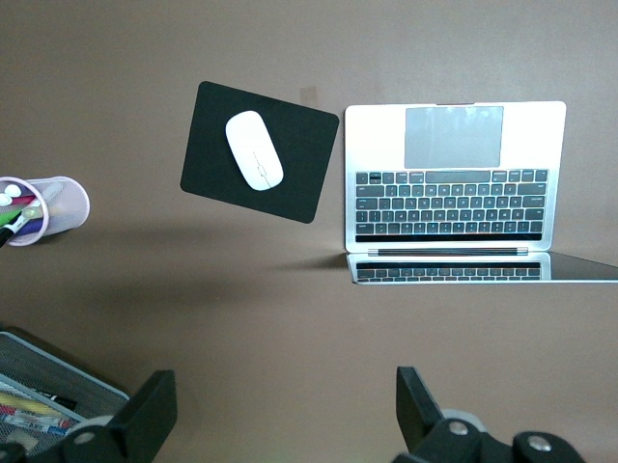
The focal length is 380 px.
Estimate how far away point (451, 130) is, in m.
0.519
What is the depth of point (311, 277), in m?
0.576
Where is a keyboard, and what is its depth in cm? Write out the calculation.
Location: (435, 204)
Edge pixels: (355, 206), (544, 204)
Size in the image = sqrt((544 - 355)**2 + (206 - 204)**2) = 189 px
Physical size ~ 27.2 cm
Distance = focal length * physical size / size in the image = 380 * 27.2 / 189 = 54.7 cm
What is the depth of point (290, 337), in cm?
59.7
